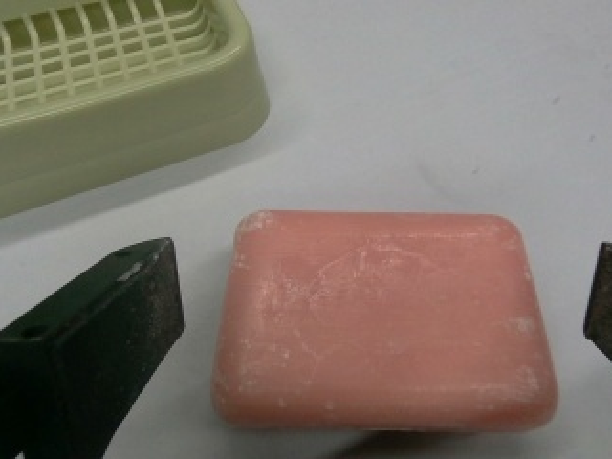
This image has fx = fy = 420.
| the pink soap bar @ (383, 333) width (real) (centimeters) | 5.0 |
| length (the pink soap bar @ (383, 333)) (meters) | 0.073 |
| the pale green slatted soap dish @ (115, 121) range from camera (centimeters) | 13.0 |
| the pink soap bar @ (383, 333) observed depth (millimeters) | 92 |
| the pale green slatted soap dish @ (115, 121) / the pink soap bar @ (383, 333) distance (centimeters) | 10.6 |
